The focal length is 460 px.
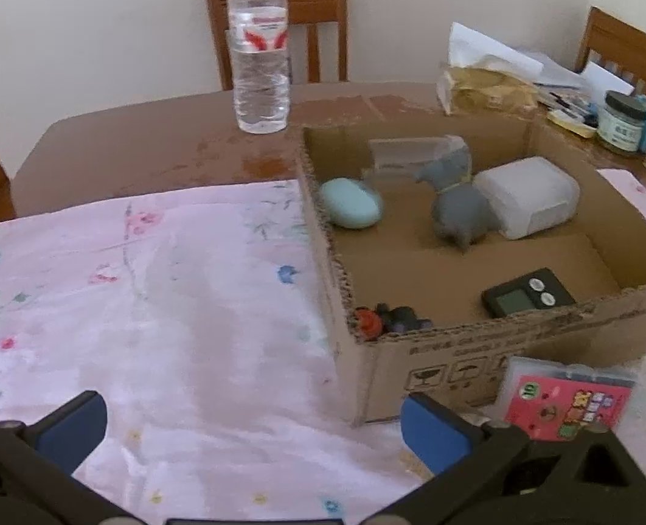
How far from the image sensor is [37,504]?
58 mm

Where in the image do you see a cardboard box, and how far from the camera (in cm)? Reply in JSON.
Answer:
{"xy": [522, 347], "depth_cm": 22.2}

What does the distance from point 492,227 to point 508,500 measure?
12.40 inches

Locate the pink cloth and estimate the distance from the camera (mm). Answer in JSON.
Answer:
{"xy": [138, 306], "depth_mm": 304}

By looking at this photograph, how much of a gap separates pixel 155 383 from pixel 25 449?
0.195 metres

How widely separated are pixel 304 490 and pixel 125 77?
1265 millimetres

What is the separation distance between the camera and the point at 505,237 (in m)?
0.357

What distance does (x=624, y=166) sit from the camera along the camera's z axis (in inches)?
20.70

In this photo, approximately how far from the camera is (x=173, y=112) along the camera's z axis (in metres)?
0.589

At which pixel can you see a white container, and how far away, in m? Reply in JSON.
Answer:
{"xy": [530, 194], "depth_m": 0.342}

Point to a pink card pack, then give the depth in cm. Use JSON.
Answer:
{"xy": [564, 397], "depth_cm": 21.9}

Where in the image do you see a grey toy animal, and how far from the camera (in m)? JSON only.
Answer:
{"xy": [457, 205], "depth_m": 0.330}

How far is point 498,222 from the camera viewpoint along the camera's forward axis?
0.356m

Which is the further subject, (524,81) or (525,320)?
(524,81)

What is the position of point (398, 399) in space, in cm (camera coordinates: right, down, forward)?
(4.2, 7.2, 23.3)

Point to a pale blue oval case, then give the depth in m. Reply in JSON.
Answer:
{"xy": [349, 204], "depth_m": 0.353}

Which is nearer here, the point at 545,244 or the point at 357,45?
the point at 545,244

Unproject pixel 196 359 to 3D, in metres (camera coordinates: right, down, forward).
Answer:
(-0.079, 0.061, 0.273)

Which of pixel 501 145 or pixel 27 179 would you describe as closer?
pixel 501 145

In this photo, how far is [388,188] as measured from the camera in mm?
383

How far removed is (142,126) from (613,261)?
56.9cm

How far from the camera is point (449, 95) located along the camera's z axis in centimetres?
56.6

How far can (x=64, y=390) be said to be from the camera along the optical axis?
246 mm
